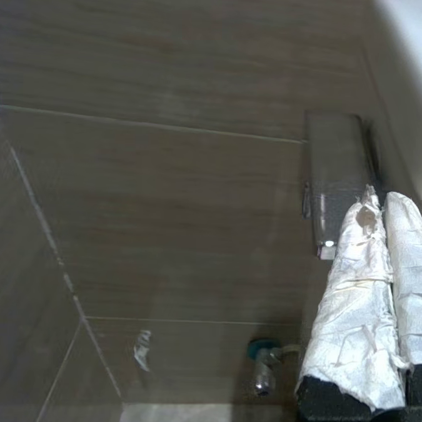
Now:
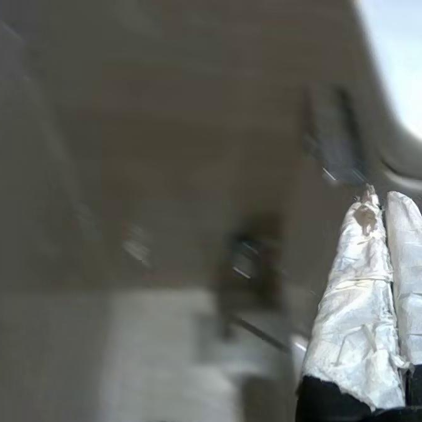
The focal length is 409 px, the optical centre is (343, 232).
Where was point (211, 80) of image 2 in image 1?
[217, 148]
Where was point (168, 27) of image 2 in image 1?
[162, 85]
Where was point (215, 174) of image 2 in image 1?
[227, 264]
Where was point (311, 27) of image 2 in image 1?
[333, 79]
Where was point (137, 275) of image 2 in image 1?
[145, 385]
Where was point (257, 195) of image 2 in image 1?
[278, 290]
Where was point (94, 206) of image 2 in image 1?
[91, 303]
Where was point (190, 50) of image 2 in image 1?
[190, 113]
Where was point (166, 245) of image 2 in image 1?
[176, 350]
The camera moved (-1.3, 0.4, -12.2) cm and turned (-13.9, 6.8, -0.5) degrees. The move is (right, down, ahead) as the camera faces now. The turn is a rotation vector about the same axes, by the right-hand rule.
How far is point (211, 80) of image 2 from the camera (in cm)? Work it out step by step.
Match in image 1: (217, 148)
Lens distortion: small
Without the rotation = (217, 148) rotated by (13.9, -6.8, 0.5) degrees = (149, 28)
Shift in x = 149 − 211 = -62 px
Pixels from centre = 149 − 343 = -194 px
Depth = (focal length × move right − pixels from centre × move ahead) / shift = (409 × (-1.3) − (-194) × (-12.2)) / (-62) = (-531.7 − 2366.8) / (-62) = -2898.5 / (-62) = 46.8 cm
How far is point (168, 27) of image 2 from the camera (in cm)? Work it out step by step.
Match in image 1: (162, 85)
Lens distortion: small
Without the rotation = (162, 85) rotated by (13.9, -6.8, 0.5) degrees = (72, -59)
Shift in x = 72 − 168 = -96 px
Pixels from centre = 72 − 343 = -271 px
Depth = (focal length × move right − pixels from centre × move ahead) / shift = (409 × (-1.3) − (-271) × (-12.2)) / (-96) = (-531.7 − 3306.2) / (-96) = -3837.9 / (-96) = 40.0 cm
